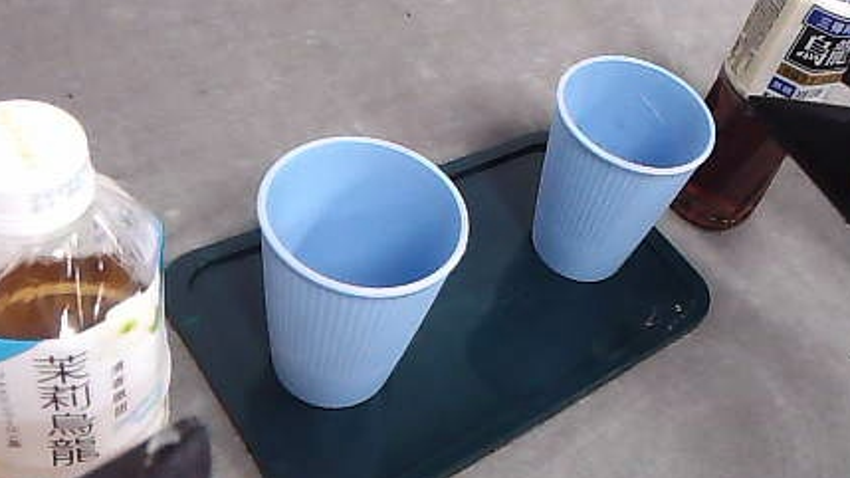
How far laterally do the gripper fingers have to travel to be aligned with the blue cup @ x=363, y=221?
[A] left by 8 cm [B] right by 8 cm
[A] left by 8 cm
Is the bottle @ x=28, y=278 located at the right of the gripper, in this picture?
[A] Yes [B] No
[B] No
How distant is the tray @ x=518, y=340 from the gripper fingertips?
[A] 19 cm [B] 35 cm
[B] 35 cm
If we only count the gripper's forward direction, how far is the bottle @ x=28, y=278 from the fingertips?
[A] 6 cm [B] 2 cm [C] 10 cm [D] 3 cm
[C] 10 cm
